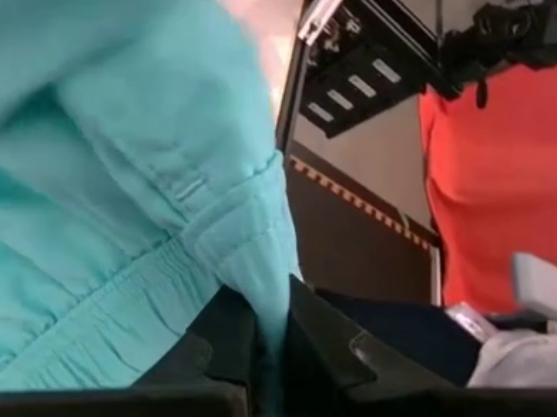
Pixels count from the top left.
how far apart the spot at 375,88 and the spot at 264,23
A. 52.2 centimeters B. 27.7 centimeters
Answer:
B.
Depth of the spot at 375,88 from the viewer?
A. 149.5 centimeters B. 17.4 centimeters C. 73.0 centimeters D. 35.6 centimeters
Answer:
C.
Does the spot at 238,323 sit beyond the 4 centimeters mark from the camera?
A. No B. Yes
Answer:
B.
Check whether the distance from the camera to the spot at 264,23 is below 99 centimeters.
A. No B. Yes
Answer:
B.
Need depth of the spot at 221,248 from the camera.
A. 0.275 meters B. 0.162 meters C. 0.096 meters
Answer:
C.
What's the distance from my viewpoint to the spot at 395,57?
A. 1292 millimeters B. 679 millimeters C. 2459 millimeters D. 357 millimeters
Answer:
B.
